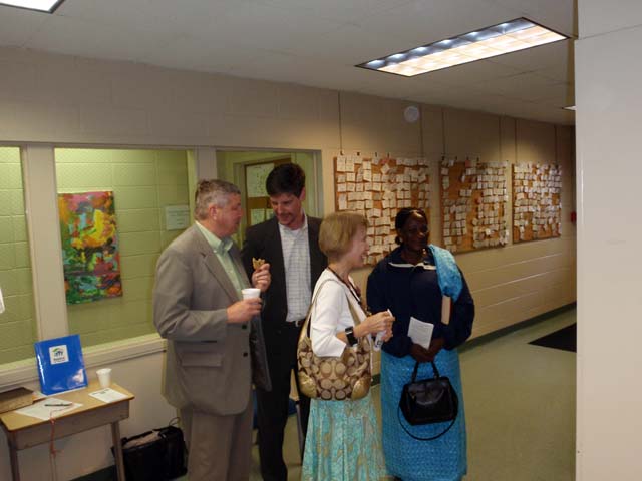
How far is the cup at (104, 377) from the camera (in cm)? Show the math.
Edges: (104, 367), (104, 388)
Actual size ~ 12.1 cm
Apparent size = 388 - 367 = 21 px
Focal length ~ 520 px
Depth = focal length * actual size / apparent size = 520 * 12.1 / 21 = 299.6 cm
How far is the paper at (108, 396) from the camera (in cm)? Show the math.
Edges: (89, 393), (127, 397)
Actual size ~ 21.6 cm
Apparent size = sqrt((127 - 89)**2 + (397 - 393)**2) = 38 px
Depth = focal length * actual size / apparent size = 520 * 21.6 / 38 = 295.6 cm
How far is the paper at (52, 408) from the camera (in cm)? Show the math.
Edges: (15, 412), (82, 404)
Actual size ~ 35.8 cm
Apparent size = sqrt((82 - 15)**2 + (412 - 404)**2) = 67 px
Depth = focal length * actual size / apparent size = 520 * 35.8 / 67 = 277.9 cm
